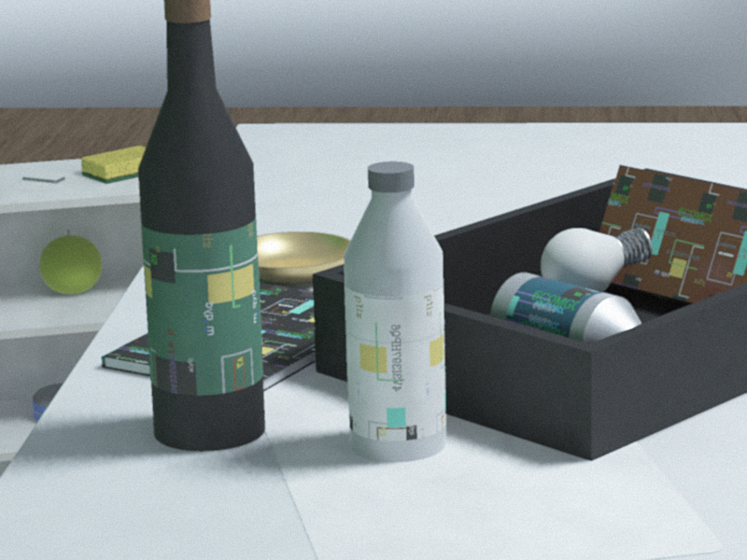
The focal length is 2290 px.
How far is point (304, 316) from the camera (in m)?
1.76
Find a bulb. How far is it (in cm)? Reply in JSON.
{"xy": [593, 256], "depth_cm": 166.5}
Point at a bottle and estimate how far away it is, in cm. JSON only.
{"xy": [394, 325], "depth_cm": 146.6}
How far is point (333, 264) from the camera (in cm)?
184.9
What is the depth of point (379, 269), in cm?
145.6
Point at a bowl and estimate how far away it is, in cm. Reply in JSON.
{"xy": [298, 255], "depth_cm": 192.2}
